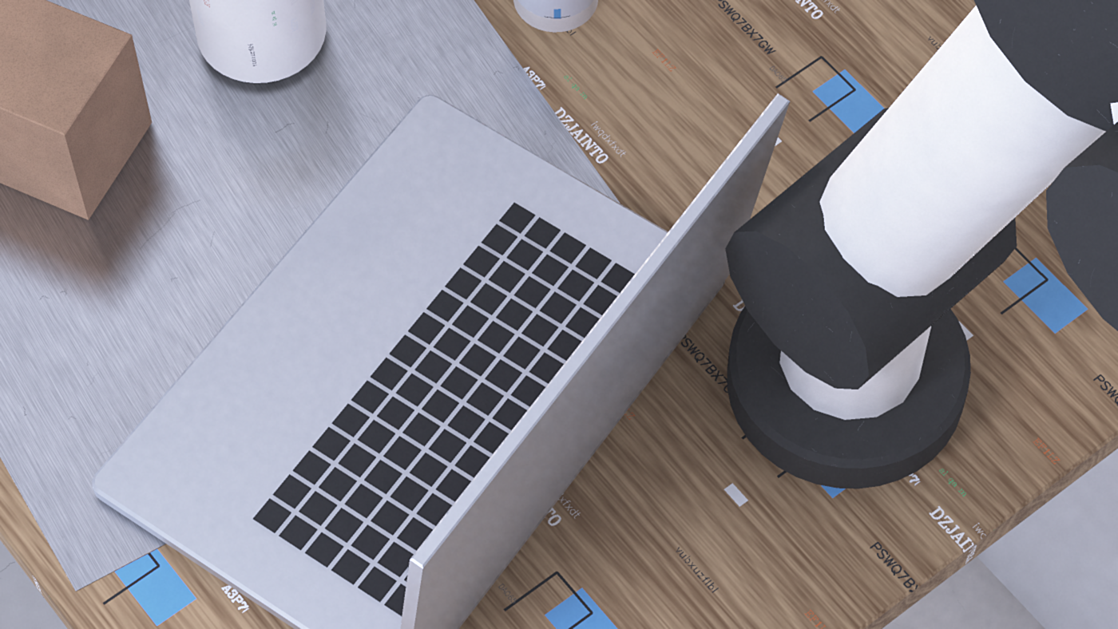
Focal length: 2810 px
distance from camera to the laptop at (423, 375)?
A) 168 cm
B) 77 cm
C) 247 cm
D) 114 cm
A
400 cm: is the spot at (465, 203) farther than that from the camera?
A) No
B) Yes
A
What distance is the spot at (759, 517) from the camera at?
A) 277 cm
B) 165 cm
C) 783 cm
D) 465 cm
B
